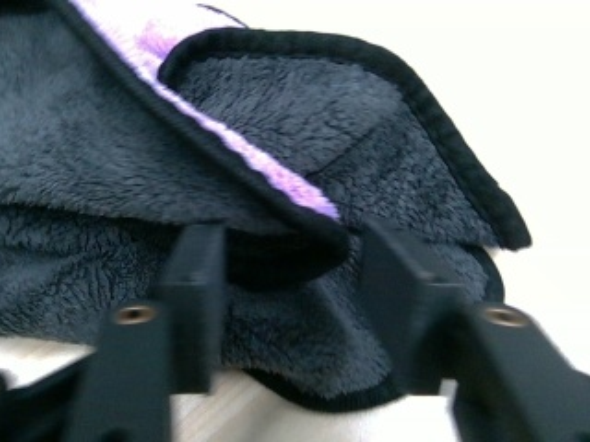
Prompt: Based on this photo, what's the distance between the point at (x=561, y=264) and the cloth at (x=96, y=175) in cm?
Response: 15.6 cm.

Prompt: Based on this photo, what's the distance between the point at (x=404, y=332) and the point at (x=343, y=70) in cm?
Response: 8.2 cm.

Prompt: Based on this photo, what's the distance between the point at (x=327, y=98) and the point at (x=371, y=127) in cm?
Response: 1.6 cm.

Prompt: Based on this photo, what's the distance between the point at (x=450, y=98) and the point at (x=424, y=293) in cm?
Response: 15.0 cm.

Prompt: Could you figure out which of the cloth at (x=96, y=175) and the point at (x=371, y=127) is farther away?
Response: The point at (x=371, y=127).

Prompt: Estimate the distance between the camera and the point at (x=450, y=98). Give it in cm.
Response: 19.6 cm.

